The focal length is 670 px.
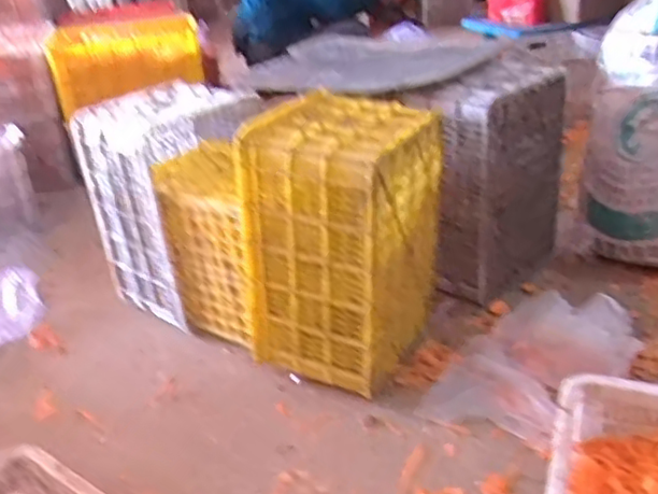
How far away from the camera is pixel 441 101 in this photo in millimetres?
1450

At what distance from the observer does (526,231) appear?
1587 mm

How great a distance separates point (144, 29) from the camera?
2.33 meters

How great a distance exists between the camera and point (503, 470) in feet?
3.66

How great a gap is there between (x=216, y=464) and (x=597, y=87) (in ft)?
4.07

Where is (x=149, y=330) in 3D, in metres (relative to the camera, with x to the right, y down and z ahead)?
(-0.423, 0.197, 1.582)

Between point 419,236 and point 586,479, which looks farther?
point 419,236

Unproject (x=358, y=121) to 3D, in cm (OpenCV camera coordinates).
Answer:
(5.5, -23.6, 125.6)

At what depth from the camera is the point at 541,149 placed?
4.917 feet

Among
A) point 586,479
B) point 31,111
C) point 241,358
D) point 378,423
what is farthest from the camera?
point 31,111

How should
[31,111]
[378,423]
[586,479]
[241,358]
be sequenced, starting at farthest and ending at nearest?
1. [31,111]
2. [241,358]
3. [378,423]
4. [586,479]

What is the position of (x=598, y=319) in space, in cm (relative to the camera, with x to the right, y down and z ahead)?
(54.0, 14.4, 135.5)

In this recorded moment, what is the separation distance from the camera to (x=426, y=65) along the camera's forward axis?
155.1 centimetres

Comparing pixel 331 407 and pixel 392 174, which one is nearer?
pixel 392 174

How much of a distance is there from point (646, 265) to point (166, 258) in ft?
3.69

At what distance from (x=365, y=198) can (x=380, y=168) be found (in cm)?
5.7

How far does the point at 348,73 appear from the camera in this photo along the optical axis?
5.077 feet

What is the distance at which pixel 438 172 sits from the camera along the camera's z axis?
1354 millimetres

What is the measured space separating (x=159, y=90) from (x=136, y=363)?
2.125 feet

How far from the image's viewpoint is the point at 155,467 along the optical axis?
119.5 centimetres

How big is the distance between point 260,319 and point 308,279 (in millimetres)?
163

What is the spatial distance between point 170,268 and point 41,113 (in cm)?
118.5

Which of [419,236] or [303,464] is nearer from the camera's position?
[303,464]
